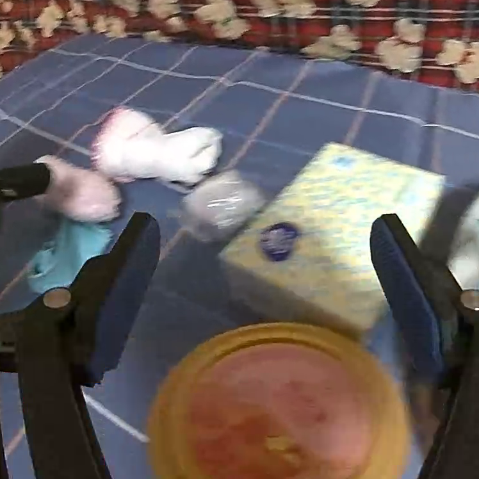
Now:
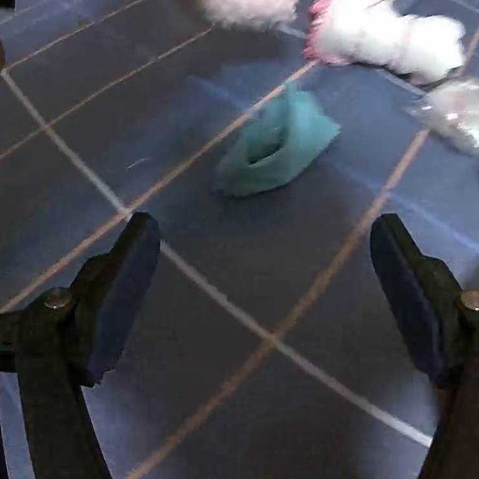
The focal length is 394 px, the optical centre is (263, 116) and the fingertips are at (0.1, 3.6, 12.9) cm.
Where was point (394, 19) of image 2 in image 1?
[151, 142]
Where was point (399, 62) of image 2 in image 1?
[161, 175]
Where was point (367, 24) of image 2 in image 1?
[128, 152]
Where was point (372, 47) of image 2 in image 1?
[136, 169]
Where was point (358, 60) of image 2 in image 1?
[137, 177]
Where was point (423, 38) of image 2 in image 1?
[168, 156]
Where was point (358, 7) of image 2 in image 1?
[122, 139]
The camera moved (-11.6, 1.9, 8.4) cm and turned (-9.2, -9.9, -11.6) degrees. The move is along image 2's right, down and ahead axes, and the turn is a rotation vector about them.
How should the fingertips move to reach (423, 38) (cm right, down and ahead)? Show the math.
Match in image 1: (168, 156)
Lens distortion: too large to triangulate
Estimated depth ≈ 22.4 cm
Right of the camera ≈ 9.8 cm
Down from the camera ≈ -4.8 cm
From the fingertips = (right, down, depth) - fingertips = (9.8, -4.8, 22.4) - (0.1, 3.6, 12.9) = (9.7, -8.4, 9.5) cm
Between the fingers? no
